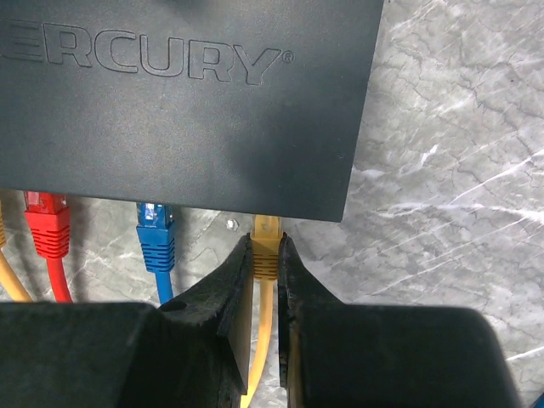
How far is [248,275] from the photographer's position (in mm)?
97

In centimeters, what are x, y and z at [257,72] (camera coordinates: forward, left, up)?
(10.8, 0.7, 4.2)

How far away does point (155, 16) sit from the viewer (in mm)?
103

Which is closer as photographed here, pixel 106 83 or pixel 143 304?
pixel 143 304

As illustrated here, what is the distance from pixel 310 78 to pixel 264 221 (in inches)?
2.28

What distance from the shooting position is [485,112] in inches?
5.21

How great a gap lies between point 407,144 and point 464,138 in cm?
2.3

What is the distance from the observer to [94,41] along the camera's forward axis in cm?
10.6

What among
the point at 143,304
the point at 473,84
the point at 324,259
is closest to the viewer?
the point at 143,304

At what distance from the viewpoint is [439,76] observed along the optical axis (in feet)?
0.418

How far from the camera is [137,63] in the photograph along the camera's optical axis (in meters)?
0.107

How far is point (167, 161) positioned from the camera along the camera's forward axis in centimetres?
11.7

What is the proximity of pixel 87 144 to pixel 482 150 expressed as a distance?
153 millimetres

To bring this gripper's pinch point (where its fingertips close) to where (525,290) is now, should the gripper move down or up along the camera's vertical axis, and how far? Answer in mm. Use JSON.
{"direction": "down", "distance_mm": 25}

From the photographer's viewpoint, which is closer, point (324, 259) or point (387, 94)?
point (387, 94)

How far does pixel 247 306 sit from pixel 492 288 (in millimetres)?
142

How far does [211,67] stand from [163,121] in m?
0.024

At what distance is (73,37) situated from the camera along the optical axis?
10.5 centimetres

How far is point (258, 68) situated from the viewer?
10.8cm

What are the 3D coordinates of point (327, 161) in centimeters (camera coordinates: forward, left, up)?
(11.7, -1.7, 1.4)

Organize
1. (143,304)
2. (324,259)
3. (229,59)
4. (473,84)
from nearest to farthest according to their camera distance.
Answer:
1. (143,304)
2. (229,59)
3. (473,84)
4. (324,259)

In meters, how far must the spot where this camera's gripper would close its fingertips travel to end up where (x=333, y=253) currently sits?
0.032

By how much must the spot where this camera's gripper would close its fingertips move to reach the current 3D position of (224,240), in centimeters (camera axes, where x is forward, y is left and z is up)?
(0.4, 1.9, 0.1)

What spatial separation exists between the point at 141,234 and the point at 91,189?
0.027 m

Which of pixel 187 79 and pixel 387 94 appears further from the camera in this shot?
pixel 387 94

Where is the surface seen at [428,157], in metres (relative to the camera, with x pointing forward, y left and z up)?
(0.139, -0.063, 0.019)

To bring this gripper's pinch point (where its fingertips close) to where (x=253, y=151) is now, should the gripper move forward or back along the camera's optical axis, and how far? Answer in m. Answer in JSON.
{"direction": "back", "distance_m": 0.033}
